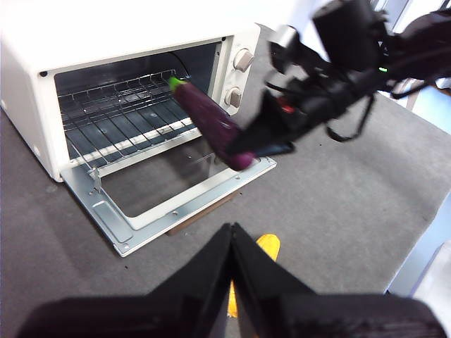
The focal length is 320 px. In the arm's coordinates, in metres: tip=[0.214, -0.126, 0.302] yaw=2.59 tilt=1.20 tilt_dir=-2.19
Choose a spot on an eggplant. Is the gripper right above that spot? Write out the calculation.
Eggplant: pixel (212, 123)
Where the gripper would land: below the picture
Offset right in the picture: about -0.003 m
Offset up in the picture: about 0.261 m
Picture right, in the arm's axes = (cos(yaw), sin(yaw)) = (cos(2.59), sin(2.59)) = (-0.852, 0.524)
Picture up, in the arm's axes = (-sin(yaw), cos(yaw)) = (-0.524, -0.852)
Move = offset right * picture right + offset up * picture up = -0.003 * (-0.852, 0.524) + 0.261 * (-0.524, -0.852) = (-0.134, -0.224) m
New position = tip + move = (0.214, -0.126) + (-0.134, -0.224) = (0.080, -0.350) m
Distance to move = sqrt((-0.134)^2 + (-0.224)^2) = 0.261 m
Lined up (within 0.02 m)? 0.261 >= 0.02, so no
